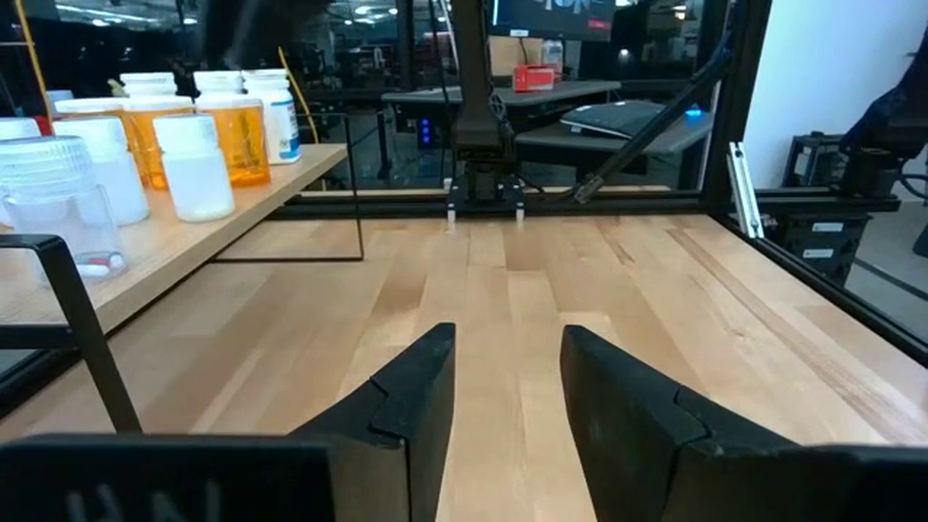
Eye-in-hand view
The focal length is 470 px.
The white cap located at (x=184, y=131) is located 26 centimetres from the end effector's fingertips.
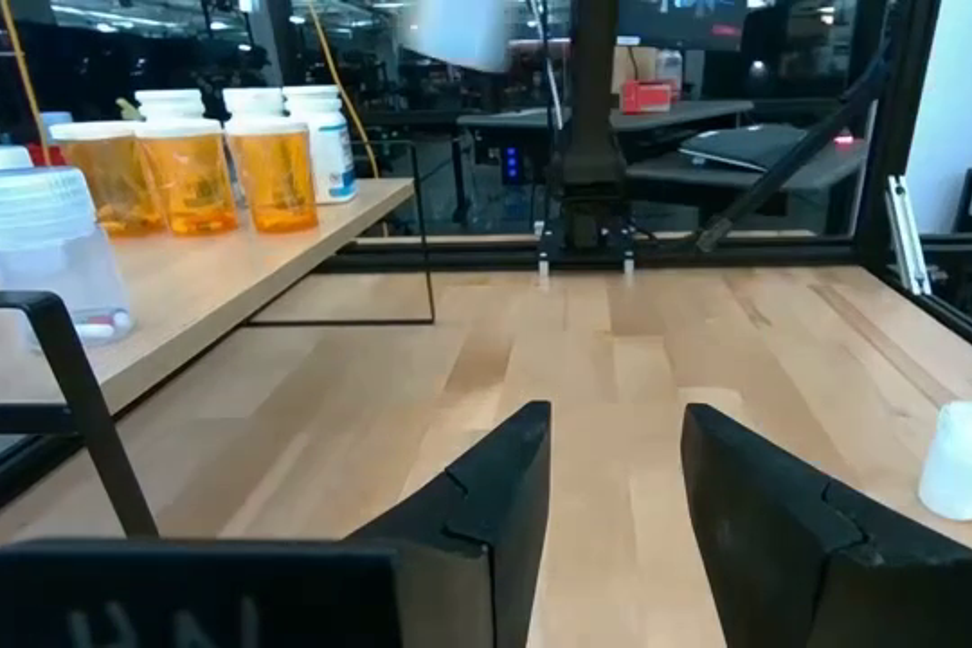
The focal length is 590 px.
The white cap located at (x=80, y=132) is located 40 centimetres from the end effector's fingertips.
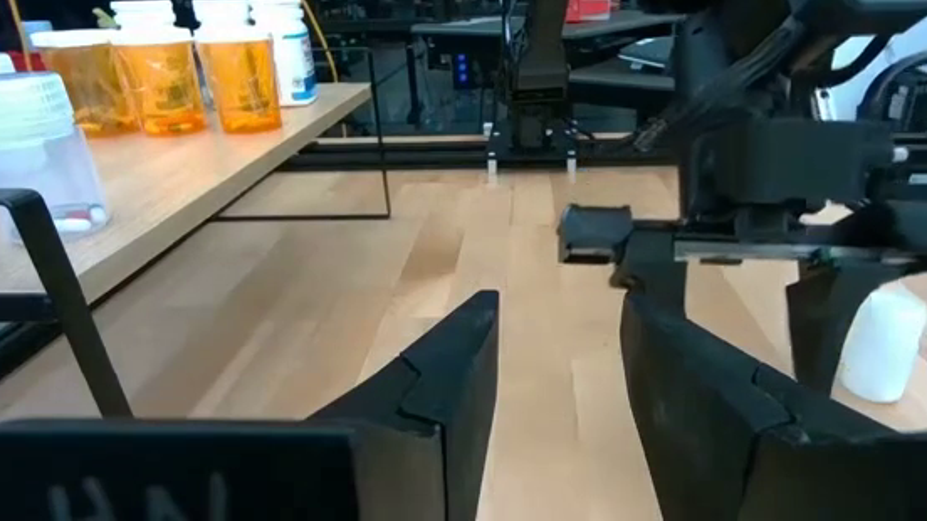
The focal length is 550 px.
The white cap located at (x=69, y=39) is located 40 centimetres from the end effector's fingertips.
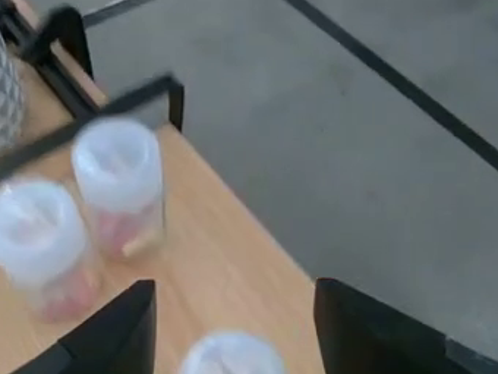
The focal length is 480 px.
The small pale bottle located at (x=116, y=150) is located 9 centimetres from the end effector's fingertips.
